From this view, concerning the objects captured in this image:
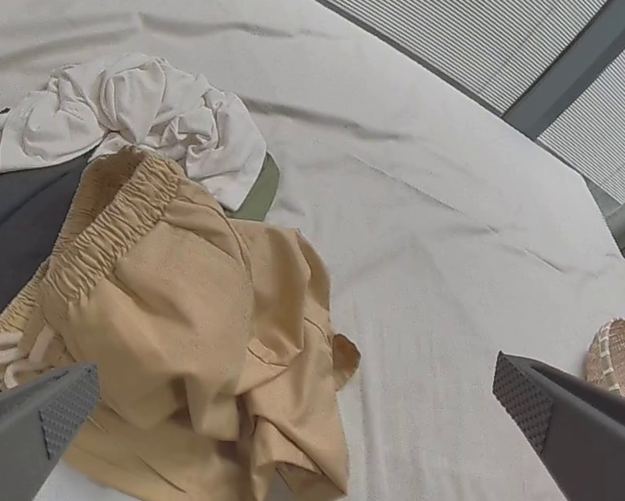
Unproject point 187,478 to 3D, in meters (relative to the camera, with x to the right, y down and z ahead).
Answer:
(-0.091, 0.176, 0.293)

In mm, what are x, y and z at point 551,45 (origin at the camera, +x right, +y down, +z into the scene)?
(914, -720, 1288)

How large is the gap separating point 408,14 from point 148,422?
4.570 ft

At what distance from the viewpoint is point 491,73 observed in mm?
1390

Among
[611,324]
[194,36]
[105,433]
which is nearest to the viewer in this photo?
[105,433]

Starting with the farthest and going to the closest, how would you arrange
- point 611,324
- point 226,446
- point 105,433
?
point 611,324 → point 226,446 → point 105,433

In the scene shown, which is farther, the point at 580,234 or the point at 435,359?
the point at 580,234

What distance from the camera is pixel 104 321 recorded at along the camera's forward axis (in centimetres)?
21.5

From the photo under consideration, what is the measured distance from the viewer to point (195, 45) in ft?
1.97

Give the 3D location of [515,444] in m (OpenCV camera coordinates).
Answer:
(0.270, 0.270, 0.518)

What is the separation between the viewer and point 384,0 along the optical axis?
1182 mm

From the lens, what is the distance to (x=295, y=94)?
68.0cm

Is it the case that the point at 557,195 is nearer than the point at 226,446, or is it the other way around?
the point at 226,446

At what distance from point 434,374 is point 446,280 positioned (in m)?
0.17

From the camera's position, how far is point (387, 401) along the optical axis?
0.46m

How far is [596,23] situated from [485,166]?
2.839 ft

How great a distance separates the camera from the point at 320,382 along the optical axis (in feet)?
1.23

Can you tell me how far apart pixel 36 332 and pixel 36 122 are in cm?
20.6

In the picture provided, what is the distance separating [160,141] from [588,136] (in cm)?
169.8

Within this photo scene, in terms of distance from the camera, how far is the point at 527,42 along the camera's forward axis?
1.28m

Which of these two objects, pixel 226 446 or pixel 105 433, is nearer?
pixel 105 433

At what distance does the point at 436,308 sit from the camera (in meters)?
0.58

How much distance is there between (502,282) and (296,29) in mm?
694
